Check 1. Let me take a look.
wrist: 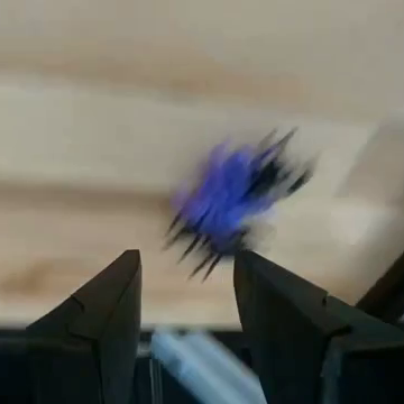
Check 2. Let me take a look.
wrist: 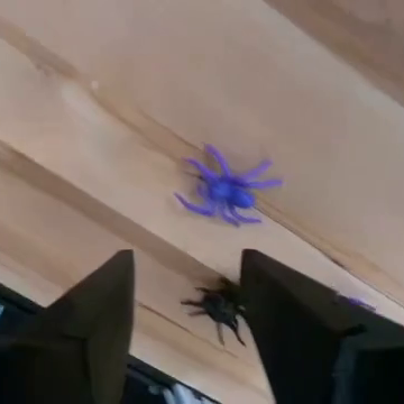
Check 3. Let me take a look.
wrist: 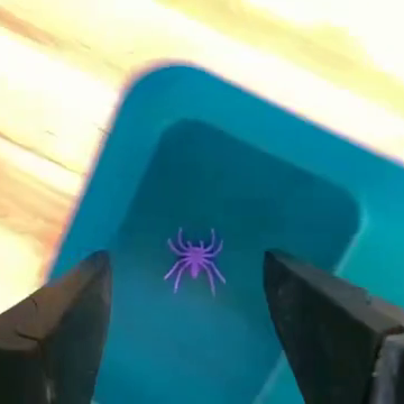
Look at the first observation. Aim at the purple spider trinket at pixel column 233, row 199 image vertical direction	Up
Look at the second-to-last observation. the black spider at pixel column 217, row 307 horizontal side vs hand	Right
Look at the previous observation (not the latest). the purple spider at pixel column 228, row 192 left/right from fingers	0.5 inches to the right
